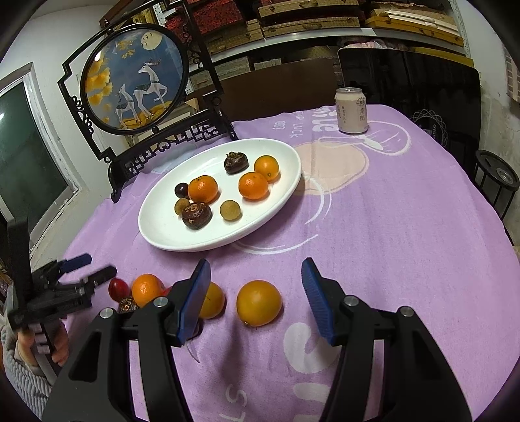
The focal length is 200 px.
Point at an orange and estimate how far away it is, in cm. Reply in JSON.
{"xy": [253, 186], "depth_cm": 24.8}
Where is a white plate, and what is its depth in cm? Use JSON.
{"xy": [163, 229], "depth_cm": 27.0}
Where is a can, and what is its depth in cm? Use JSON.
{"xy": [351, 101], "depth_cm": 30.2}
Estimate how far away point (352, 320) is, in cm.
6.3
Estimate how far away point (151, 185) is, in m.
0.440
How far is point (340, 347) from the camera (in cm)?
11.3
